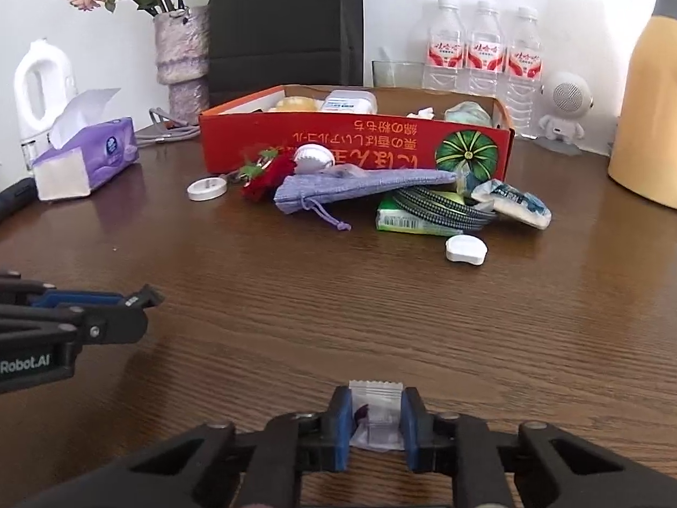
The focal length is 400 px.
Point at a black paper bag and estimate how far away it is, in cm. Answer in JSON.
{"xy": [286, 16], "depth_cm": 49.0}
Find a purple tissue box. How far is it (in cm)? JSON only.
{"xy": [72, 171], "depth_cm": 35.9}
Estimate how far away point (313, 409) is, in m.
0.17
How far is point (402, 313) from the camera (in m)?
0.23
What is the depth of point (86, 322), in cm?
13.7
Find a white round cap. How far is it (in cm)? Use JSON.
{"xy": [462, 248], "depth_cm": 26.4}
